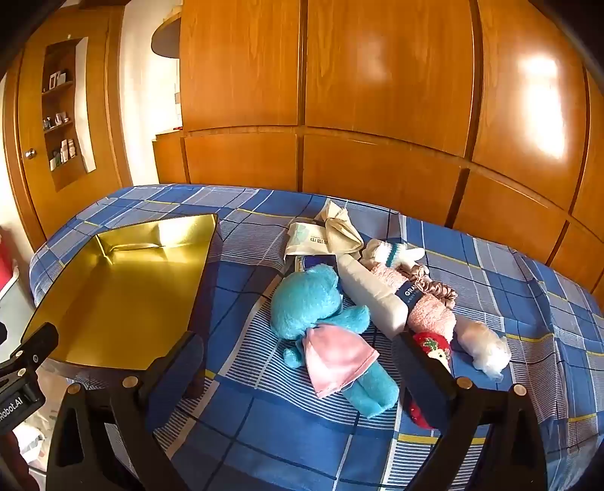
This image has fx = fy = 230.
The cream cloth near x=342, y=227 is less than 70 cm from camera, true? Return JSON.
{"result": true}
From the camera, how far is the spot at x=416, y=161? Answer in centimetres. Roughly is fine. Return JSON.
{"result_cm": 42}
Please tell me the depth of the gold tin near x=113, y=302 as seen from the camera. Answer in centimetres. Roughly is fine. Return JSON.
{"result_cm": 26}
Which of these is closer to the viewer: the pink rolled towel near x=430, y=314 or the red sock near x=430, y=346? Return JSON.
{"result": "red sock"}
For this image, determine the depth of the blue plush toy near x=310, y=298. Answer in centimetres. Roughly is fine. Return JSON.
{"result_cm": 19}
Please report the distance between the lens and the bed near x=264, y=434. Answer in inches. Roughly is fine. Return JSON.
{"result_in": 6}
